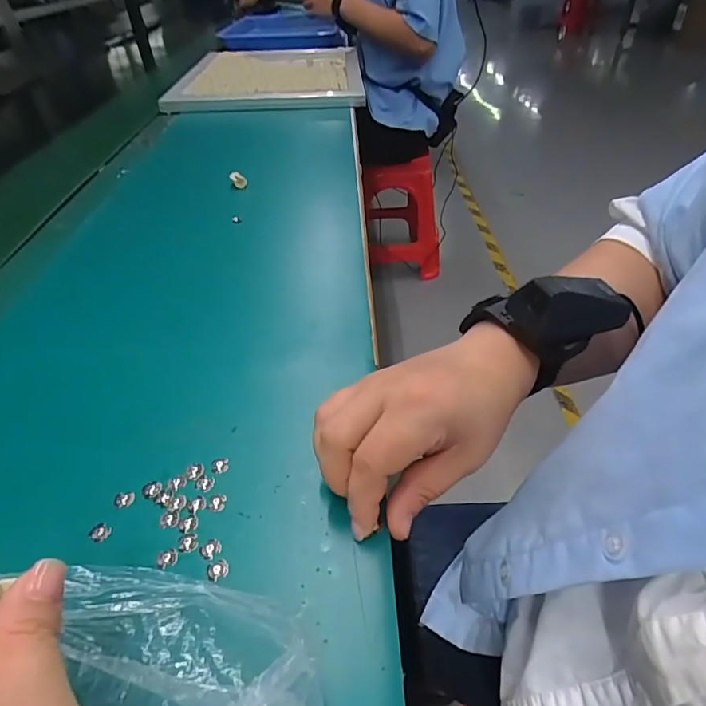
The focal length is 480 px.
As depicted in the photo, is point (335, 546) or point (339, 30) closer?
point (335, 546)

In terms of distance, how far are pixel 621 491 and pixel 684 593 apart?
0.04 metres

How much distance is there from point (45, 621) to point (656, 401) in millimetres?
237

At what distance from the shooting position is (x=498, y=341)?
11.02 inches

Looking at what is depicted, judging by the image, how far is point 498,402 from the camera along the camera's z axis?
0.26 m

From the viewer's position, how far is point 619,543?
191mm

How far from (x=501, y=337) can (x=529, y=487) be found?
0.09m

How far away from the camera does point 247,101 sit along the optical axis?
86.2cm

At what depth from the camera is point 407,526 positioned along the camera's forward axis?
24.5cm

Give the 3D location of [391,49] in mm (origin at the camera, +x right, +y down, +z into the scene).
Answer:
(107, -845, 1327)

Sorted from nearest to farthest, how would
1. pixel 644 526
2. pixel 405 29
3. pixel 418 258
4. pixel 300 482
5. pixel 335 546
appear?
pixel 644 526 → pixel 335 546 → pixel 300 482 → pixel 405 29 → pixel 418 258

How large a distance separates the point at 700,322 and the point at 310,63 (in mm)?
1221

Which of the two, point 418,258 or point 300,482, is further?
point 418,258

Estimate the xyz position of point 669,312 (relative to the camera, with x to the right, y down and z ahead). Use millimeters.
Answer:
(139, -18, 207)

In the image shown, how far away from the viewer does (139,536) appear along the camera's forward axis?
0.813 feet

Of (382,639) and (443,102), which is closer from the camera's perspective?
(382,639)

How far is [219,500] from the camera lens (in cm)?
26.2

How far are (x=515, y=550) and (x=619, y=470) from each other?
8.7cm

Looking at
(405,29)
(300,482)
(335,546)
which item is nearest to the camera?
(335,546)

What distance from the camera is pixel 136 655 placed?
203 mm

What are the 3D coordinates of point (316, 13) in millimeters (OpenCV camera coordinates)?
(-103, -956, 1342)

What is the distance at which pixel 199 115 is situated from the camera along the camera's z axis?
85.7 centimetres

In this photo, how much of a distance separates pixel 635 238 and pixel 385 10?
1188 mm
